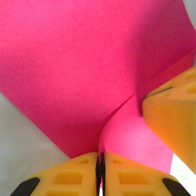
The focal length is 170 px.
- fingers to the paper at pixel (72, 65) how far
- roughly 2.1 in
